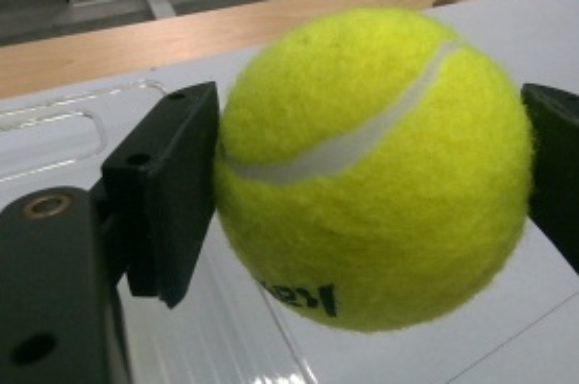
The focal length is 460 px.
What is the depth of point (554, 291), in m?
0.269
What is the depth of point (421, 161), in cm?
6.5
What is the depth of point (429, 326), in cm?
24.2
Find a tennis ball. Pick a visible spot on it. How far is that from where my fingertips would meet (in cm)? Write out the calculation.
Where the fingertips would meet: pixel (358, 134), depth ~ 10.8 cm
Tennis ball: pixel (373, 153), depth ~ 6.4 cm
Ahead = object depth - fingertip depth = 6.4 - 10.8 = -4.4 cm
Right of the fingertips ~ 0.0 cm
Down from the fingertips ~ 0.4 cm
Distance = sqrt(ahead**2 + right**2 + down**2) = sqrt((-4.4)**2 + 0.0**2 + 0.4**2) = 4.4 cm
